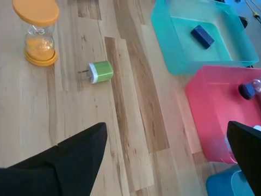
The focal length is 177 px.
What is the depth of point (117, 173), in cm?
26.5
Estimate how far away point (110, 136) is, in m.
0.280
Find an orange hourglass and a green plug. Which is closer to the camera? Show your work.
Orange hourglass: at (41, 29), depth ~ 21.2 cm
Green plug: at (100, 71), depth ~ 28.2 cm
Compare the depths: 21.2 < 28.2
Answer: orange hourglass
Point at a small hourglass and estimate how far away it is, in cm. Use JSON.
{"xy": [248, 90], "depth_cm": 44.3}
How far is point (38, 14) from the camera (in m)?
0.195
